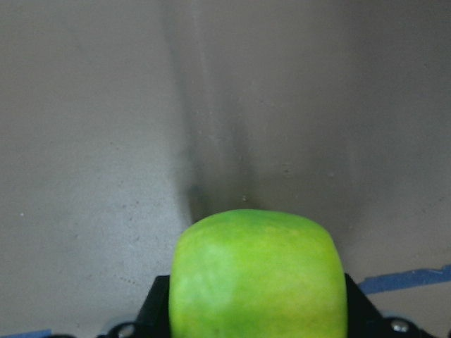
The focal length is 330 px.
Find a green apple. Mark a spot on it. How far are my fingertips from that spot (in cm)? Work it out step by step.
Where the fingertips would meet: pixel (251, 289), depth ≈ 16.0 cm
Green apple: pixel (257, 274), depth ≈ 11.4 cm
Forward = object depth - fingertip depth = 11.4 - 16.0 = -4.6 cm
Right of the fingertips ≈ -0.1 cm
Down from the fingertips ≈ -2.2 cm
Straight-line distance = sqrt(forward^2 + right^2 + down^2) = sqrt((-4.6)^2 + (-0.1)^2 + (-2.2)^2) = 5.1 cm
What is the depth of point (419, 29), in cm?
15.5
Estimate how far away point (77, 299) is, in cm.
18.5
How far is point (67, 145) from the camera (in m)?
0.17
